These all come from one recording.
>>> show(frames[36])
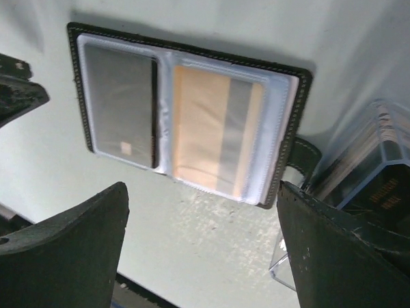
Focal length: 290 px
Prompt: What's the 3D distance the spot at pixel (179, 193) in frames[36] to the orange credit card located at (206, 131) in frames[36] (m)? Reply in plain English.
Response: The estimated distance from the orange credit card located at (206, 131) in frames[36] to the spot at pixel (179, 193) in frames[36] is 0.071m.

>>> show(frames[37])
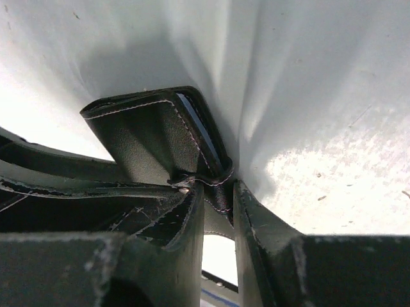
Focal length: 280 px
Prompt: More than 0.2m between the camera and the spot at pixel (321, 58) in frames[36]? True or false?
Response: false

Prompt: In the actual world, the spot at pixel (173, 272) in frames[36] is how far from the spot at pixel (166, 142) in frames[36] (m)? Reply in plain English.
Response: Measured point to point, the spot at pixel (173, 272) in frames[36] and the spot at pixel (166, 142) in frames[36] are 0.168m apart.

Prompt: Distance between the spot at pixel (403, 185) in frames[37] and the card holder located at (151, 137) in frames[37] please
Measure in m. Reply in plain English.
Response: The Euclidean distance from the spot at pixel (403, 185) in frames[37] to the card holder located at (151, 137) in frames[37] measures 0.100m.

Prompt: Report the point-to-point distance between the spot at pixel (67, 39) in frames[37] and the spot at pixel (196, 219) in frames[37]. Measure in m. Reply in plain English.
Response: The distance from the spot at pixel (67, 39) in frames[37] to the spot at pixel (196, 219) in frames[37] is 0.085m.

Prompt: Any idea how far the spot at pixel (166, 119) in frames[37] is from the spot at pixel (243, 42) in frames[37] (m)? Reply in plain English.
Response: The distance separating the spot at pixel (166, 119) in frames[37] and the spot at pixel (243, 42) in frames[37] is roughly 0.050m.

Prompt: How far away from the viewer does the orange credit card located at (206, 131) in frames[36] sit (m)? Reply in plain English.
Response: Measured from the camera, the orange credit card located at (206, 131) in frames[36] is 0.194m away.

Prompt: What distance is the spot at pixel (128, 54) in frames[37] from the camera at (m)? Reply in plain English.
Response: The spot at pixel (128, 54) in frames[37] is at a depth of 0.100m.

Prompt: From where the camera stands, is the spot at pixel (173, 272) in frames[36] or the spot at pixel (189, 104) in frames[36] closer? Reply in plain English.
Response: For the spot at pixel (173, 272) in frames[36] versus the spot at pixel (189, 104) in frames[36], closer to the camera is the spot at pixel (189, 104) in frames[36].

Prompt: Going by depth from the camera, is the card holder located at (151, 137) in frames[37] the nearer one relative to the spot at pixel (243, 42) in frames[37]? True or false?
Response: false

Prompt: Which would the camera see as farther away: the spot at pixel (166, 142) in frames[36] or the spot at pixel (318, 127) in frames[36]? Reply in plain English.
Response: Seen from the camera, of the spot at pixel (166, 142) in frames[36] and the spot at pixel (318, 127) in frames[36] the further one is the spot at pixel (166, 142) in frames[36].

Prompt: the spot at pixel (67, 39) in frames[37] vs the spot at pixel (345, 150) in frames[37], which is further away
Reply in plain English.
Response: Between the spot at pixel (67, 39) in frames[37] and the spot at pixel (345, 150) in frames[37], the greater distance from the camera belongs to the spot at pixel (67, 39) in frames[37].

